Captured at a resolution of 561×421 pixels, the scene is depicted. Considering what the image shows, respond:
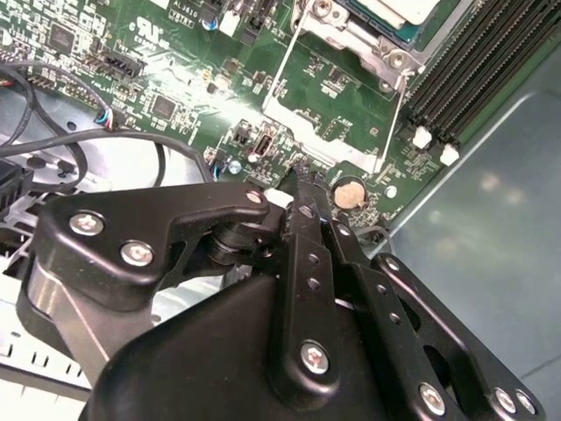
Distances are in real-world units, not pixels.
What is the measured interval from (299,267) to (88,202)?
5.0 cm

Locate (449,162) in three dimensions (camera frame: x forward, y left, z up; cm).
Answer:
(19.2, -9.5, 2.6)

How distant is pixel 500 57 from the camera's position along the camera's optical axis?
0.582ft

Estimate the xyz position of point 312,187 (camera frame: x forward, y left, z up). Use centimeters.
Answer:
(15.1, -1.5, 0.9)

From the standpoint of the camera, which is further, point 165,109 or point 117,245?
point 165,109

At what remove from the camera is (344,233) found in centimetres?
13.0

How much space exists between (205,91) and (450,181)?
15.1 cm

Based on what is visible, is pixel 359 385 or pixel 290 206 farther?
pixel 290 206

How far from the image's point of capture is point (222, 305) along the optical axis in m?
0.072

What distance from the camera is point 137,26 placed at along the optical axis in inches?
6.81

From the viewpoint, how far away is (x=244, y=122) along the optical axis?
0.201 metres

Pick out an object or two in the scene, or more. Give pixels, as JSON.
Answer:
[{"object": "cpu", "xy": [400, 8]}]

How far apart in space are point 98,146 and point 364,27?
0.174 meters

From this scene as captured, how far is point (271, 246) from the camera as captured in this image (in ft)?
0.368

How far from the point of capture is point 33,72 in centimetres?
18.6

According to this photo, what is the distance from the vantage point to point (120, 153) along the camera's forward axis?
0.227 metres

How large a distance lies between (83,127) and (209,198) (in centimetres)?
16.2

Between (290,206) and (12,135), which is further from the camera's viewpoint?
(12,135)
